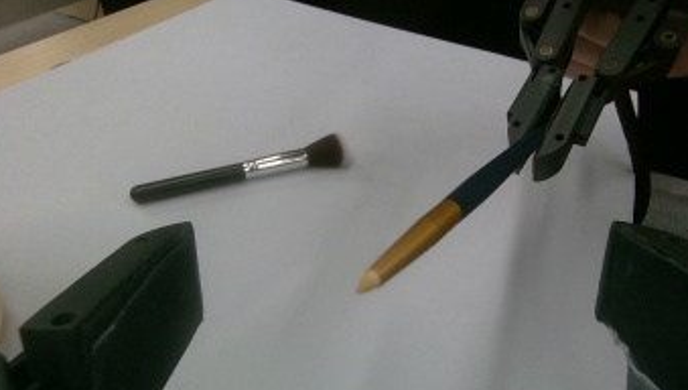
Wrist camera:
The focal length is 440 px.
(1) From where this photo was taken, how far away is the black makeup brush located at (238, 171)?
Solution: 305 millimeters
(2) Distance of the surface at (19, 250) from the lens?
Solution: 254 millimeters
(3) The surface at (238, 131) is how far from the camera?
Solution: 356 millimeters
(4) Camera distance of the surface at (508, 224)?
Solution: 299 millimeters
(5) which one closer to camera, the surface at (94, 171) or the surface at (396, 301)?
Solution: the surface at (396, 301)
